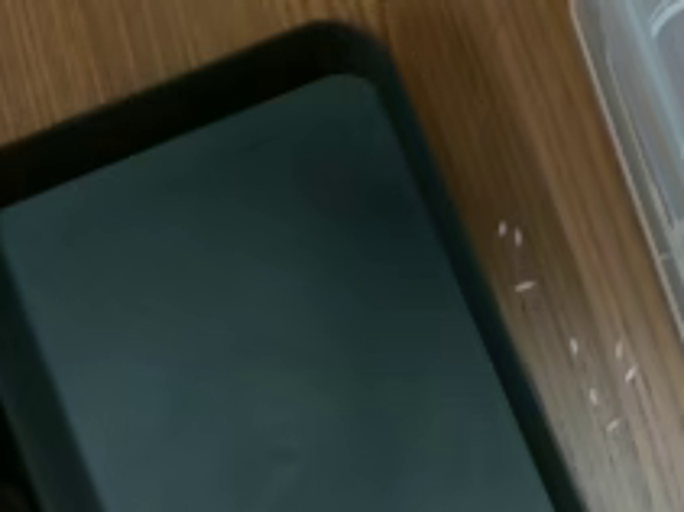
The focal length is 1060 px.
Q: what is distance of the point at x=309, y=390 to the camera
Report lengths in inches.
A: 15.8 in
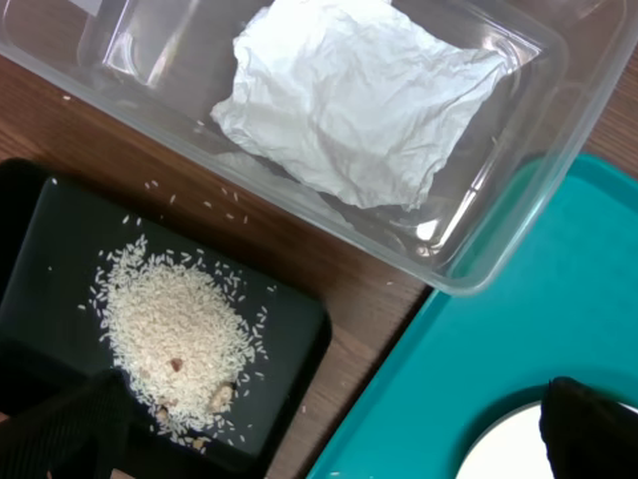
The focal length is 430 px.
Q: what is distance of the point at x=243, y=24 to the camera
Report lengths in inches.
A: 12.7 in
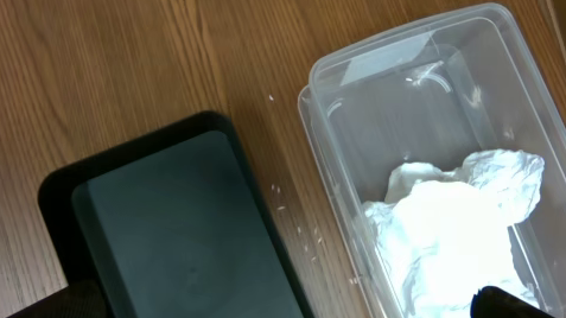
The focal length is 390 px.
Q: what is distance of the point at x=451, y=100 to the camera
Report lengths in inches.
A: 16.5 in
